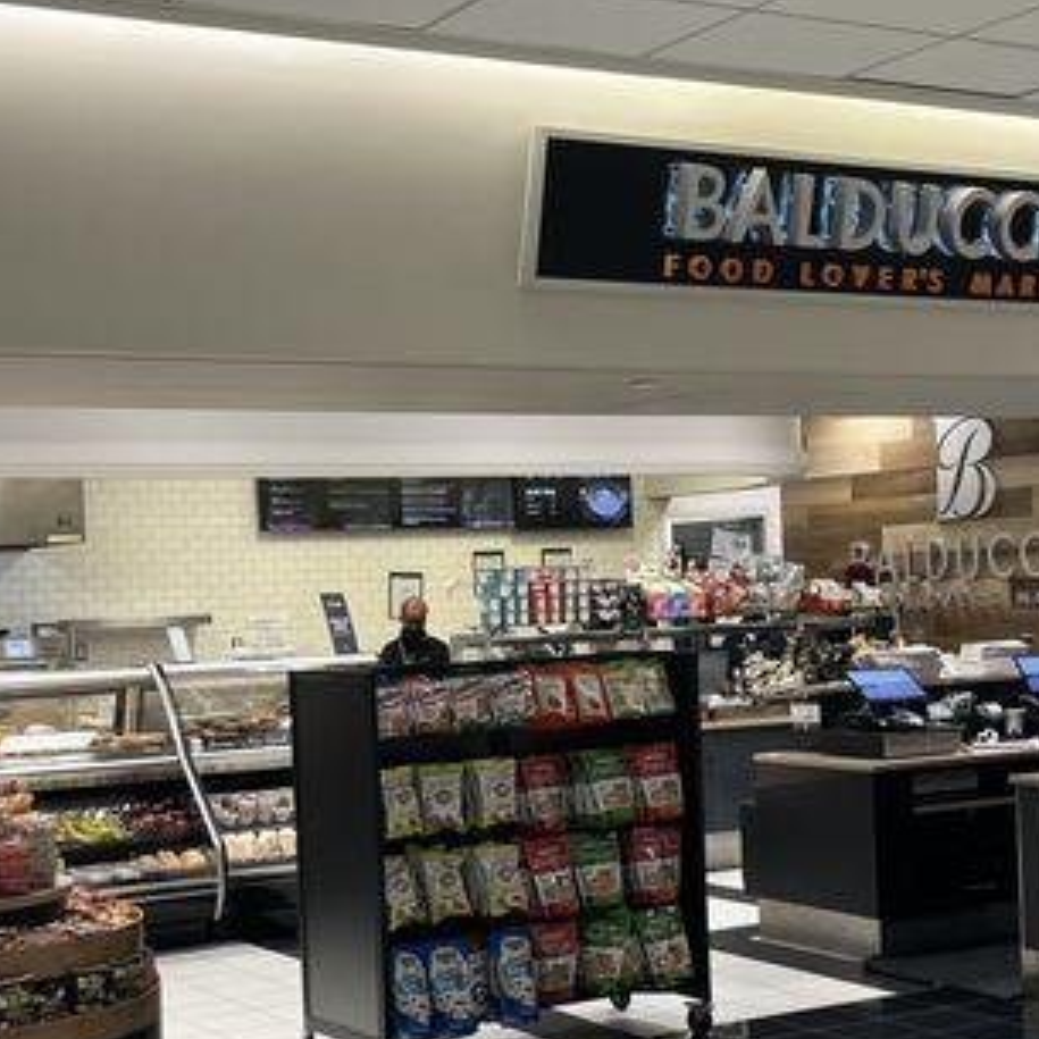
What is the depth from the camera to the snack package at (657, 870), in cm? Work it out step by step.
Opposite edges: (653, 825), (653, 904)
Real size across the line of sight ≈ 29.3 cm
Apparent size = 904 - 825 = 79 px
Focal length ≈ 1970 px
Distance from the camera = focal length · real size / apparent size = 1970 · 29.3 / 79 = 730.6 cm
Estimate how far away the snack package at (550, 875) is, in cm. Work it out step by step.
Opposite edges: (544, 833), (557, 917)
Real size across the line of sight ≈ 30.4 cm
Apparent size = √((557 - 544)² + (917 - 833)²) = 85 px
Distance from the camera = focal length · real size / apparent size = 1970 · 30.4 / 85 = 704.6 cm
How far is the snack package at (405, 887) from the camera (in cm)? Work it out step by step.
Opposite edges: (399, 854), (409, 926)
Real size across the line of sight ≈ 25.5 cm
Apparent size = √((409 - 399)² + (926 - 854)²) = 73 px
Distance from the camera = focal length · real size / apparent size = 1970 · 25.5 / 73 = 688.2 cm
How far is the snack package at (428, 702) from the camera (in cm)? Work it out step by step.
Opposite edges: (429, 677), (429, 733)
Real size across the line of sight ≈ 19.5 cm
Apparent size = 733 - 677 = 56 px
Distance from the camera = focal length · real size / apparent size = 1970 · 19.5 / 56 = 686.0 cm
